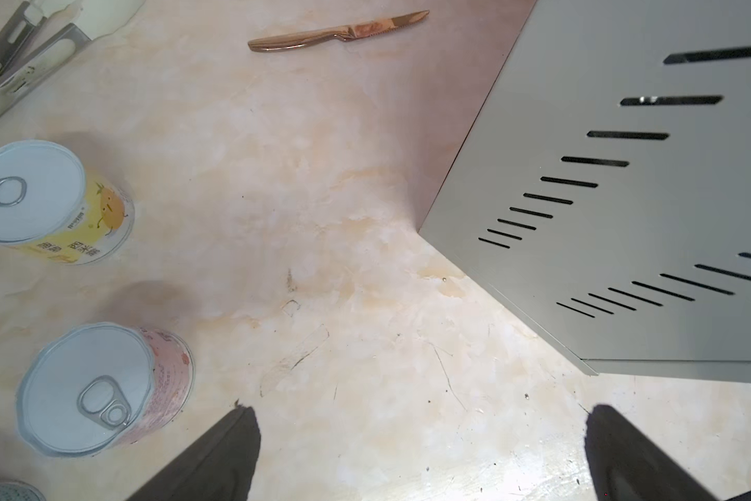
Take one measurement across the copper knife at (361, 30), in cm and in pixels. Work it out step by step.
Real size ≈ 20.7 cm
Opposite edges: (249, 49), (424, 20)
Apparent size = √((424 − 249)² + (49 − 20)²) = 177 px
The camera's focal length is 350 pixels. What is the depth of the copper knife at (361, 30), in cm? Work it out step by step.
Depth = focal length × real size ÷ apparent size = 350 × 20.7 ÷ 177 = 40.9 cm
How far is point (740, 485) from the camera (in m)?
0.330
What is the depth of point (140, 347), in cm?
23.0
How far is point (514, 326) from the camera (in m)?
0.338
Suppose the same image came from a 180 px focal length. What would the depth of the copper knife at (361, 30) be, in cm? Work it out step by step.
Depth = focal length × real size ÷ apparent size = 180 × 20.7 ÷ 177 = 21.1 cm
